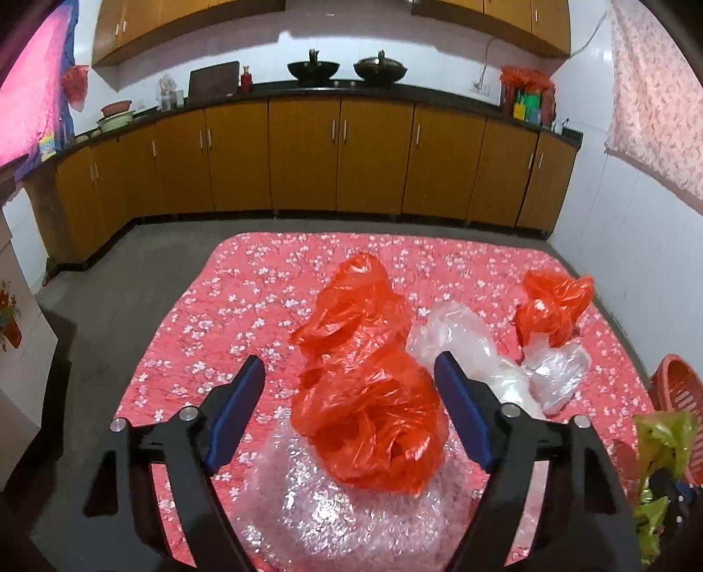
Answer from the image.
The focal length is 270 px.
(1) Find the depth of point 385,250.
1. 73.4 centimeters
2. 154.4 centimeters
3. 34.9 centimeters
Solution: 3.
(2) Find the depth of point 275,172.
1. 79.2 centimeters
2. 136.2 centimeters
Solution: 2.
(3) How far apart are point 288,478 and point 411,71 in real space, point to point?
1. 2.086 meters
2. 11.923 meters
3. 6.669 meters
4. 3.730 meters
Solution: 1.
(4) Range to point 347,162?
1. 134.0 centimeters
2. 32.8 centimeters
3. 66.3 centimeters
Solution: 1.
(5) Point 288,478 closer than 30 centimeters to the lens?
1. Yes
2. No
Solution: 1.
